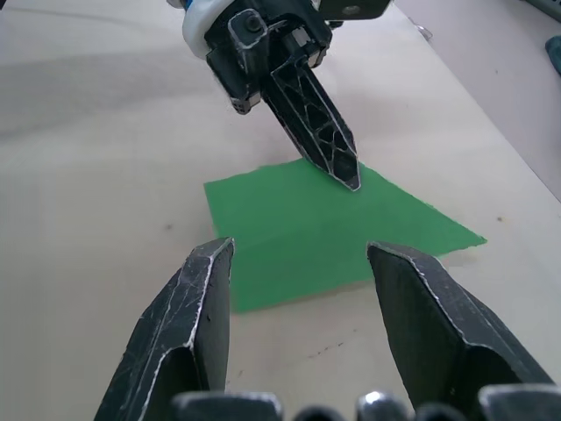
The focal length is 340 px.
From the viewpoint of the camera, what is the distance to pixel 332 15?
0.606ft

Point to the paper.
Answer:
(334,231)

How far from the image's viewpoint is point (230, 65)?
174mm

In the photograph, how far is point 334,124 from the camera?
173 millimetres

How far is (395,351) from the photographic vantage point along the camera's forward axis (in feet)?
0.277

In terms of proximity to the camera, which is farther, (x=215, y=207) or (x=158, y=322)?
(x=215, y=207)

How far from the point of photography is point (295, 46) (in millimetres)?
173

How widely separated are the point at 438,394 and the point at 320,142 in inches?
5.24

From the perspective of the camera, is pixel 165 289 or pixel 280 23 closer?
pixel 165 289

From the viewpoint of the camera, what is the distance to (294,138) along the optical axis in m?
0.182

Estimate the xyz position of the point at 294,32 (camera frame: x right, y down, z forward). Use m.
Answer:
(0.006, -0.086, 0.168)

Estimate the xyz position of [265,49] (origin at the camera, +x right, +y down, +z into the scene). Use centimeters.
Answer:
(-0.8, -7.7, 16.6)

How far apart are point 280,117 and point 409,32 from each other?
0.257 metres

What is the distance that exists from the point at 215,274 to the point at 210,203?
0.114 metres

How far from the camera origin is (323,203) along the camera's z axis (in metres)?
0.183

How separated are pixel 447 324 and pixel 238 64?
15.6 centimetres

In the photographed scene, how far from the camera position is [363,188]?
0.186 meters
